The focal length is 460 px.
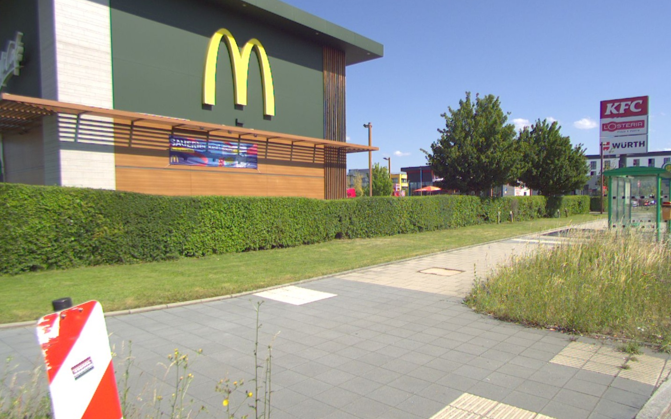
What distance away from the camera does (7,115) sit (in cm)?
1526

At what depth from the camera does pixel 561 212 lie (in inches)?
1176

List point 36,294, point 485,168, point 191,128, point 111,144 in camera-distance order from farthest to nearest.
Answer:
point 485,168 > point 191,128 > point 111,144 > point 36,294

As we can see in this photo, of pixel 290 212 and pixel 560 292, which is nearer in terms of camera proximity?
pixel 560 292

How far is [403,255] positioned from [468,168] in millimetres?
12629

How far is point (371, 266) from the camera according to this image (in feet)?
32.6

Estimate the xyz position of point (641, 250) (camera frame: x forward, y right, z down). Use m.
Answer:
(8.57, 5.87, 0.76)

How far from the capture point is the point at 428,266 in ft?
33.1

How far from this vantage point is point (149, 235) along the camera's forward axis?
35.1 feet

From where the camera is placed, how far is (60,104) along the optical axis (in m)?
13.8

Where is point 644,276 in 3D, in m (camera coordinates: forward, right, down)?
(6.27, 4.33, 0.91)

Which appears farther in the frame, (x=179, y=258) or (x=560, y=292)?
(x=179, y=258)

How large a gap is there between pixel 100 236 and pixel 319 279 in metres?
4.91

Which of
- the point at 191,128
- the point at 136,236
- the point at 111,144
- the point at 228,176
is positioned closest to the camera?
the point at 136,236

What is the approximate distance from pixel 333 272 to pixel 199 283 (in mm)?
2610

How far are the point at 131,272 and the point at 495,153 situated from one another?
57.3ft

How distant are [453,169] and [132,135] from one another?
1450 centimetres

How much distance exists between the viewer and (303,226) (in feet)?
45.3

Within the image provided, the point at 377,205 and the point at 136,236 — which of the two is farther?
the point at 377,205

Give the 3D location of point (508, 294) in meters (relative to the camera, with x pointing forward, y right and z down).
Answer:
(6.51, 2.49, 1.17)

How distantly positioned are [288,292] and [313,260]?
3194 mm

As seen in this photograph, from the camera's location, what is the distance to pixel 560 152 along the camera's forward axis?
29.5m

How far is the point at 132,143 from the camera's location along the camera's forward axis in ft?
53.3
